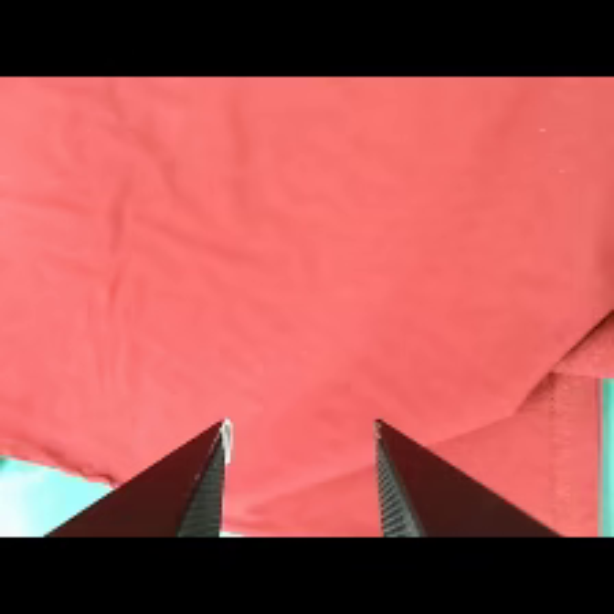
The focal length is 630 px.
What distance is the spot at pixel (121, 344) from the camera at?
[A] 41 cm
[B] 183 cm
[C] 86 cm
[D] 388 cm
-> [A]
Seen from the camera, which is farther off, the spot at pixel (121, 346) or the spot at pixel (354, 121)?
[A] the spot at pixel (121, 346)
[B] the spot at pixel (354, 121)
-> [A]
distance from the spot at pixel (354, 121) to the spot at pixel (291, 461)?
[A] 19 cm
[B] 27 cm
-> [A]
